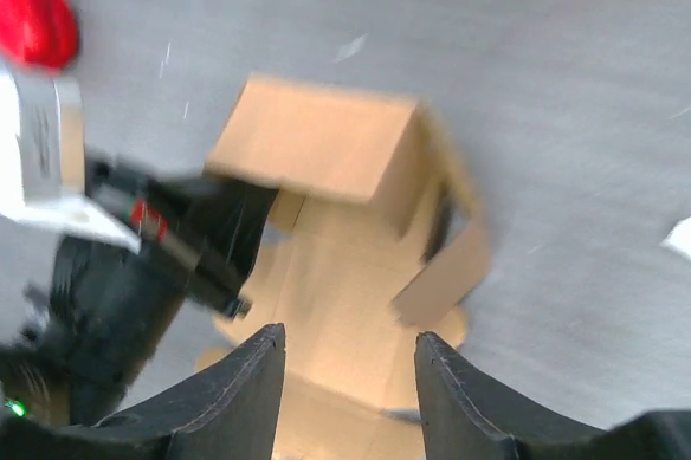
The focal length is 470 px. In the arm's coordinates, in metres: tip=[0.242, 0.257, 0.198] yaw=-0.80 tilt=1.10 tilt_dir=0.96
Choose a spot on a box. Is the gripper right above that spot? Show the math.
Box: at (363, 164)
Going straight down, the gripper lands at: (444, 356)
Offset right in the image ≈ -0.014 m
Offset up in the image ≈ 0.086 m
Image right, in the arm's axes = (cos(yaw), sin(yaw)) = (cos(-0.80), sin(-0.80)) = (0.697, -0.717)
Image up, in the arm's axes = (-sin(yaw), cos(yaw)) = (0.717, 0.697)
Move = offset right · image right + offset up · image up = -0.014 · (0.697, -0.717) + 0.086 · (0.717, 0.697) = (0.052, 0.070) m
Goal = tip + move = (0.242, 0.257) + (0.052, 0.070) = (0.294, 0.327) m
Distance to move = √(0.052² + 0.070²) = 0.087 m
Lined up (within 0.02 m)? 0.087 ≥ 0.02, so no
